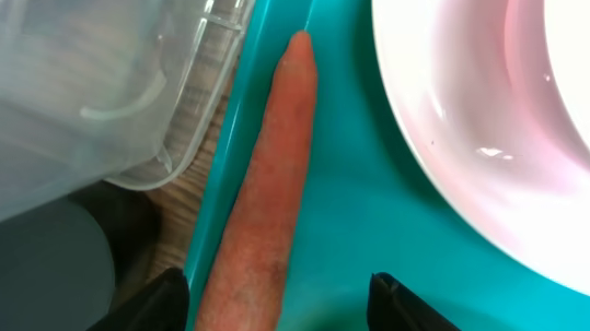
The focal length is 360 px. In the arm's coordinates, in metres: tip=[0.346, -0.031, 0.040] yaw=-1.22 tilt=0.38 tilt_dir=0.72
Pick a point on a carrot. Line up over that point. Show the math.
Carrot: pixel (242, 297)
Spot straight below the gripper: (286, 254)
Offset right in the image ≈ -0.013 m
Offset up in the image ≈ -0.013 m
Image right, in the arm's axes = (cos(yaw), sin(yaw)) = (cos(-1.22), sin(-1.22)) = (0.344, -0.939)
Image up, in the arm's axes = (-sin(yaw), cos(yaw)) = (0.939, 0.344)
Move = offset right × image right + offset up × image up = -0.013 × (0.344, -0.939) + (-0.013) × (0.939, 0.344) = (-0.017, 0.008) m
Target = tip + move = (0.346, -0.031) + (-0.017, 0.008) = (0.329, -0.023) m
Distance to move = √((-0.017)² + 0.008²) = 0.019 m
Lined up to begin with (within 0.02 m)? 0.019 < 0.02, so yes
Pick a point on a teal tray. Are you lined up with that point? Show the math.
Teal tray: pixel (379, 225)
Spot straight below the gripper: (286, 254)
Offset right in the image ≈ 0.032 m
Offset up in the image ≈ 0.006 m
Image right, in the arm's axes = (cos(yaw), sin(yaw)) = (cos(-1.22), sin(-1.22)) = (0.344, -0.939)
Image up, in the arm's axes = (-sin(yaw), cos(yaw)) = (0.939, 0.344)
Move = offset right × image right + offset up × image up = 0.032 × (0.344, -0.939) + 0.006 × (0.939, 0.344) = (0.017, -0.028) m
Target = tip + move = (0.346, -0.031) + (0.017, -0.028) = (0.363, -0.059) m
Distance to move = √(0.017² + (-0.028)²) = 0.033 m
Lined up (within 0.02 m)? 0.033 ≥ 0.02, so no
